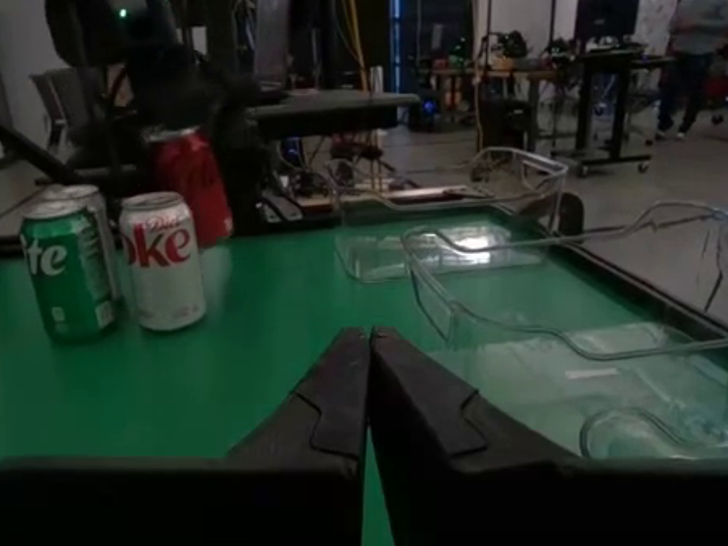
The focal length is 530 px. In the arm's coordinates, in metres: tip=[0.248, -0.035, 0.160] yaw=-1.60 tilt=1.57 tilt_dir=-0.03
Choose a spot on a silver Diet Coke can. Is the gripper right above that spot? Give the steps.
Silver Diet Coke can: at (160, 262)
Going straight down, the gripper lands: below the picture
Offset right in the picture: about -0.152 m
Offset up in the picture: about 0.331 m
Picture right, in the arm's axes = (cos(yaw), sin(yaw)) = (cos(-1.60), sin(-1.60)) = (-0.029, -1.000)
Picture up, in the arm's axes = (-sin(yaw), cos(yaw)) = (1.000, -0.029)
Move = offset right * picture right + offset up * picture up = -0.152 * (-0.029, -1.000) + 0.331 * (1.000, -0.029) = (0.335, 0.142) m
New position = tip + move = (0.248, -0.035) + (0.335, 0.142) = (0.583, 0.107) m
Distance to move = sqrt(0.335^2 + 0.142^2) = 0.364 m
Lined up (within 0.02 m)? 0.364 >= 0.02, so no
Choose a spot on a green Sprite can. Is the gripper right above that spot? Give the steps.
Green Sprite can: at (68, 267)
Going straight down, the gripper lands: below the picture
Offset right in the picture: about -0.232 m
Offset up in the picture: about 0.326 m
Picture right, in the arm's axes = (cos(yaw), sin(yaw)) = (cos(-1.60), sin(-1.60)) = (-0.029, -1.000)
Picture up, in the arm's axes = (-sin(yaw), cos(yaw)) = (1.000, -0.029)
Move = offset right * picture right + offset up * picture up = -0.232 * (-0.029, -1.000) + 0.326 * (1.000, -0.029) = (0.333, 0.223) m
New position = tip + move = (0.248, -0.035) + (0.333, 0.223) = (0.581, 0.188) m
Distance to move = sqrt(0.333^2 + 0.223^2) = 0.401 m
Lined up (within 0.02 m)? 0.401 >= 0.02, so no
